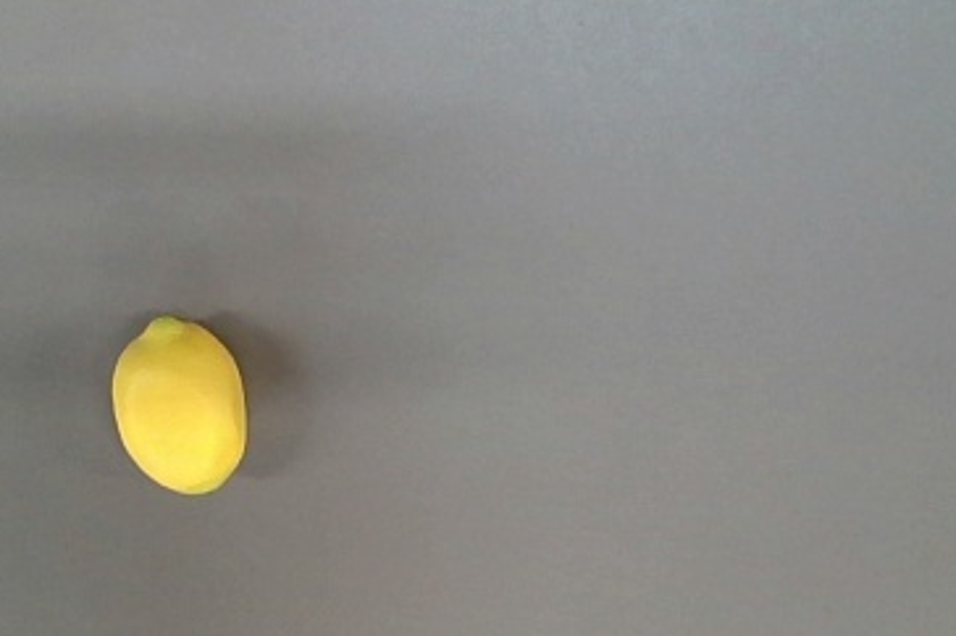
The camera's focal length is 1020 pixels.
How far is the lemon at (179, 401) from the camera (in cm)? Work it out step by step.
Real size ≈ 8.4 cm
Opposite edges: (179, 321), (179, 492)
Size in the image = 492 - 321 = 171 px
Distance = focal length · real size / size in the image = 1020 · 8.4 / 171 = 50.1 cm
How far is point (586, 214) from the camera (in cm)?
51.2
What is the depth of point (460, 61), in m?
0.491
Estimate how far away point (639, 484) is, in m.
0.553
